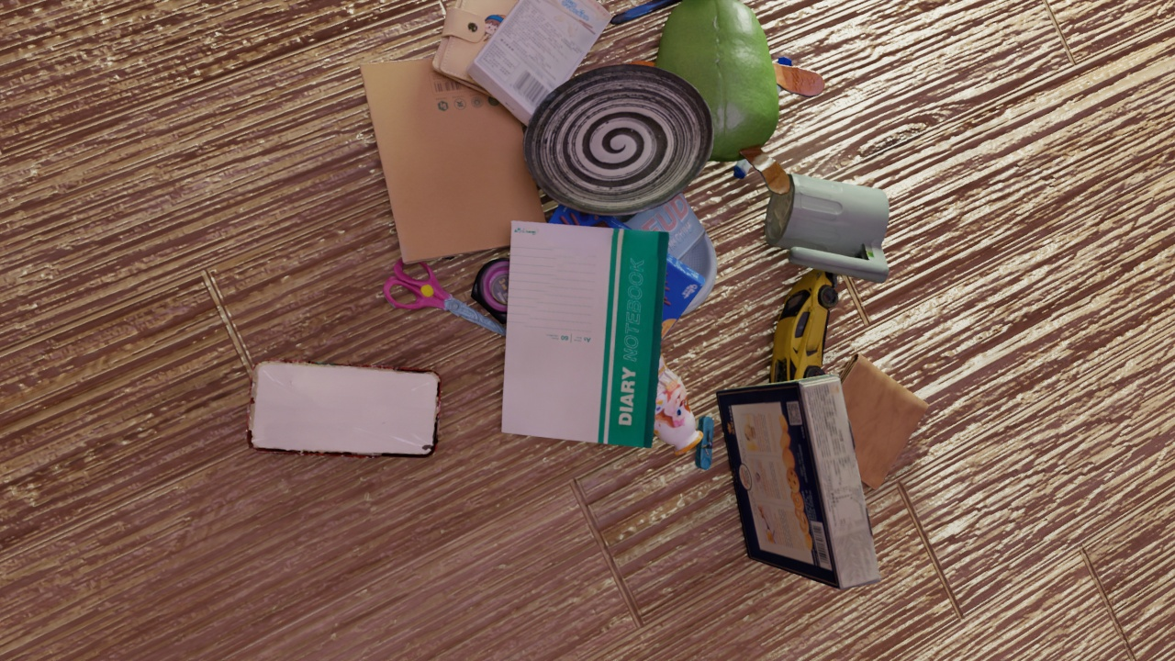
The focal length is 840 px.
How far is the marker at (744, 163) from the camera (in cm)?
91.7
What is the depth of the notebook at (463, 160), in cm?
83.1
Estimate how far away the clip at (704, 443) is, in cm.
86.8
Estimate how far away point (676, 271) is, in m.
0.80
